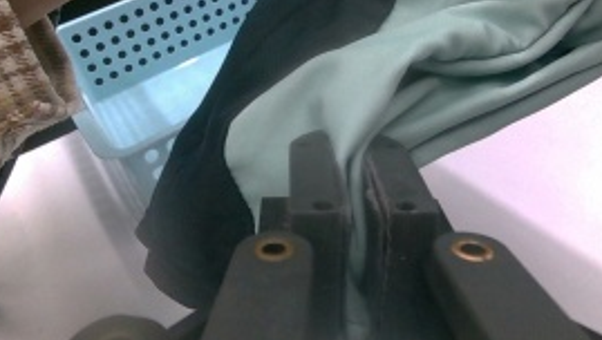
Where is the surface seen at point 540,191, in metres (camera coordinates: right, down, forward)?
(0.158, 0.014, 0.322)

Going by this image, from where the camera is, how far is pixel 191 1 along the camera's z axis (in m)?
0.47

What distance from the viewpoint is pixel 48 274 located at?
34.1 cm

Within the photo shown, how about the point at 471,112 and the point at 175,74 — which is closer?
the point at 471,112

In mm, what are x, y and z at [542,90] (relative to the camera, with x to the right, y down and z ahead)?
(51, -17, 102)

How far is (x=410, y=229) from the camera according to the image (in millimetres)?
75

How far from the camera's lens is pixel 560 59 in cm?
10.1

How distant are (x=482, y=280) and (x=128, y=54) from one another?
451mm

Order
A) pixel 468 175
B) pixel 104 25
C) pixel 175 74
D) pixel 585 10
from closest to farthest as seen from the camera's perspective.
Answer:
pixel 585 10 → pixel 468 175 → pixel 104 25 → pixel 175 74

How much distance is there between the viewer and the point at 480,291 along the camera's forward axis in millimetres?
62

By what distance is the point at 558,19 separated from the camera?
0.10 metres

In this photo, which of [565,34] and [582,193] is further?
[582,193]

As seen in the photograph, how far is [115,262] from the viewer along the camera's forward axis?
0.34 m

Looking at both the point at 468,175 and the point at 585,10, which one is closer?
the point at 585,10

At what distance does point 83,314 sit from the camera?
1.029ft

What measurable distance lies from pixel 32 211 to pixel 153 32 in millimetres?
194

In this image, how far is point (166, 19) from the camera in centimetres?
46.1

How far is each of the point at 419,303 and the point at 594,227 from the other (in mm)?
271

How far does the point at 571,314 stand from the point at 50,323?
310 mm

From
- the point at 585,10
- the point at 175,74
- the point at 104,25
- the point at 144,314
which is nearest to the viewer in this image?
the point at 585,10

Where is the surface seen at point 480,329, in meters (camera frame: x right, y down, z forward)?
(0.021, 0.018, 0.057)

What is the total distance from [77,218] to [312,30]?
292mm

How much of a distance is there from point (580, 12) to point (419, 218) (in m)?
0.06
